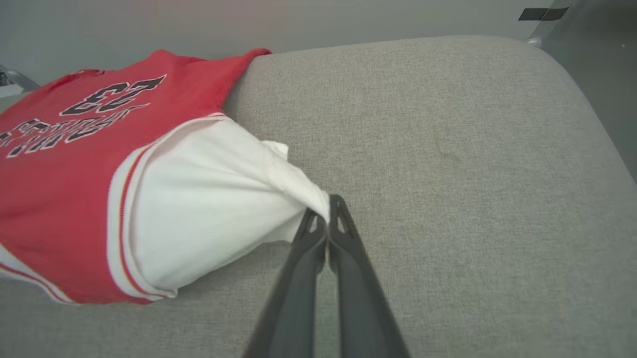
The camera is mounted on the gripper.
1. Roughly how far is the spot at pixel (229, 219) from the spot at pixel (173, 226) in the actual scene?
Straight line: 3.0 cm.
2. distance camera the spot at pixel (299, 112)
Depth: 23.7 cm.
3. What distance is the spot at pixel (173, 226) from the camera at?
12.3 cm or so.
4. Quick one: depth of the spot at pixel (275, 27)?
Approximately 42.2 cm.
5. the spot at pixel (401, 240) further from lens than the spot at pixel (229, 219)
(yes/no)
yes
6. What's the range from the camera to the spot at pixel (468, 90)?
24.3 cm, roughly.
7. Tell me how far into the scene the spot at pixel (513, 224) sits, measured from the camera.
Looks like 18.2 cm.
